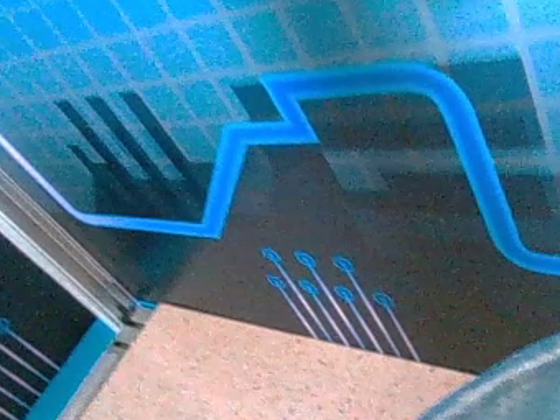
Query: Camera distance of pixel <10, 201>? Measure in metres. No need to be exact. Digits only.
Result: 0.70
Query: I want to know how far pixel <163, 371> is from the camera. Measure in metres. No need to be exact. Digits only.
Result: 0.68
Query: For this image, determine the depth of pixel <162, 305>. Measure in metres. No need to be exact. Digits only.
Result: 0.76
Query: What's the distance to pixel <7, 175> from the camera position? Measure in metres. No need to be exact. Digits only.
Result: 0.69
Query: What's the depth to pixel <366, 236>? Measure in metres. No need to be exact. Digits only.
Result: 0.43
